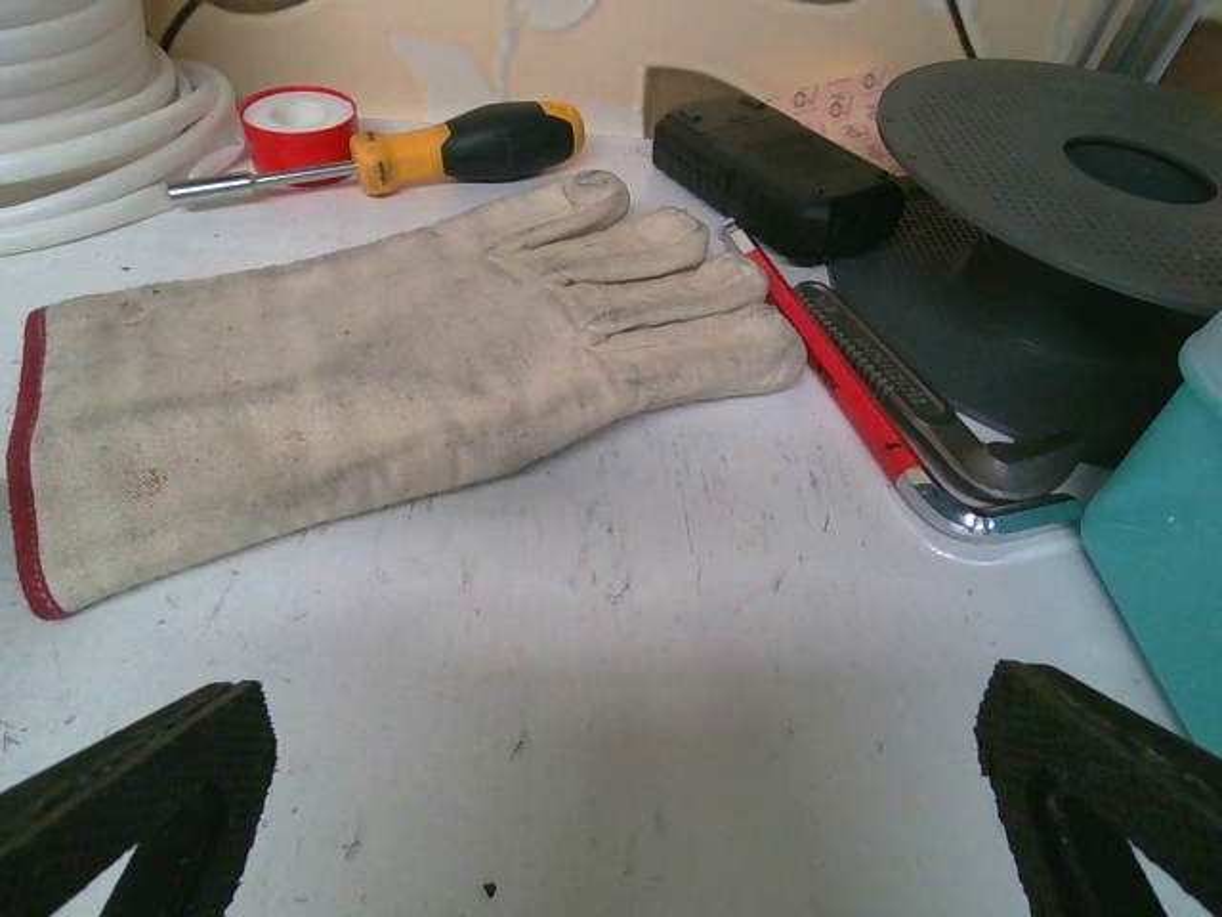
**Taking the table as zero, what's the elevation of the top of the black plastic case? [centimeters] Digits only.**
3.0

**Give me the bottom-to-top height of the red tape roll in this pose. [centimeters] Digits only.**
2.2

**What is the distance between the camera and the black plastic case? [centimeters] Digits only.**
31.0

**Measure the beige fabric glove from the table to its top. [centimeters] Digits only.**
2.3

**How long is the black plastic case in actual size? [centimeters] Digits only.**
11.9

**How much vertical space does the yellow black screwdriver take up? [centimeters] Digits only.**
2.7

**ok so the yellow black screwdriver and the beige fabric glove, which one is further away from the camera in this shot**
yellow black screwdriver

